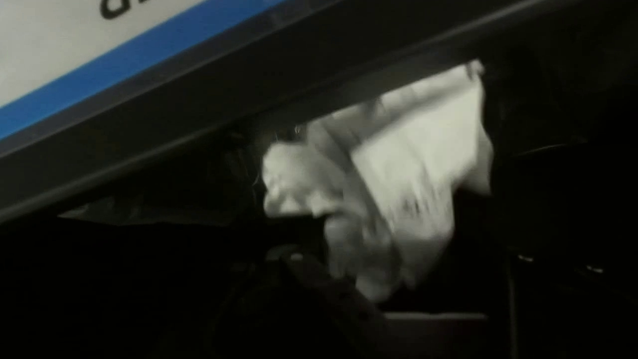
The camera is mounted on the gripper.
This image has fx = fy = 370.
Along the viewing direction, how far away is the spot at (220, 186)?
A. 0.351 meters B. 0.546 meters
A
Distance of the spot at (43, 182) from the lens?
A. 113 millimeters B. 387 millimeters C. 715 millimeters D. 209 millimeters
A
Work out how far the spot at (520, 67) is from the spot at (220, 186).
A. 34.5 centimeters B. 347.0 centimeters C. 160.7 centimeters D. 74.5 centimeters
A
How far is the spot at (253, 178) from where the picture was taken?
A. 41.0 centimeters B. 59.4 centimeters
A
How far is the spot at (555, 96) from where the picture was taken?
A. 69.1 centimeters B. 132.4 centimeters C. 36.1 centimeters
C
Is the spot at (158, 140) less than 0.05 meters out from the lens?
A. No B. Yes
A
